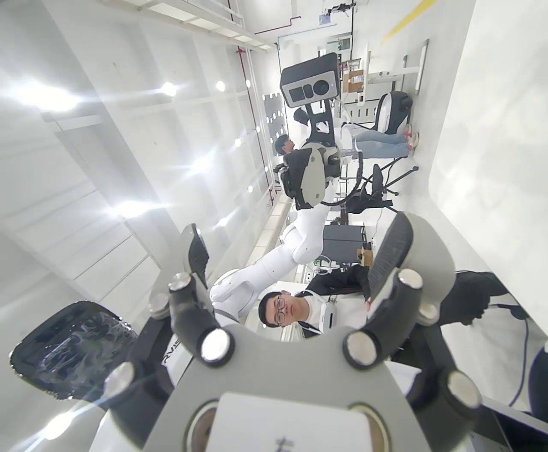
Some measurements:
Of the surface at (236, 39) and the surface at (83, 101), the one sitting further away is the surface at (236, 39).
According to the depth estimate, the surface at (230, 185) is 16.9 ft from the camera.
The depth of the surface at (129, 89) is 10.6 ft.
